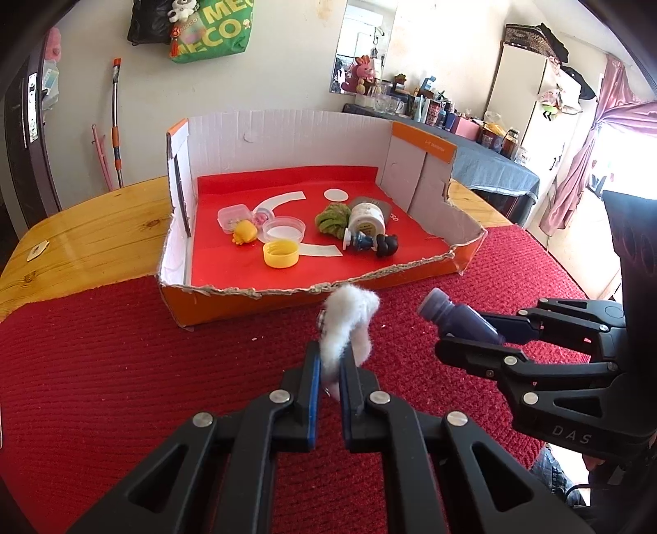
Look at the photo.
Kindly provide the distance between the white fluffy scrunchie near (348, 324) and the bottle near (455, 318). Approx. 0.068 m.
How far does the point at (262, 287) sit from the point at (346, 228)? Approx. 0.096 m.
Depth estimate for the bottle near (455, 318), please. Approx. 0.135 m.
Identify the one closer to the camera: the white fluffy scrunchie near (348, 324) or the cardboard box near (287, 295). The white fluffy scrunchie.
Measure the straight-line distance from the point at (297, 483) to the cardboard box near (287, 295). Approx. 0.110 m.
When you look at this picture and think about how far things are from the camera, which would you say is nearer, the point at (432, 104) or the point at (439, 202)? The point at (439, 202).
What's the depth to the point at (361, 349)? Approx. 0.137 m.
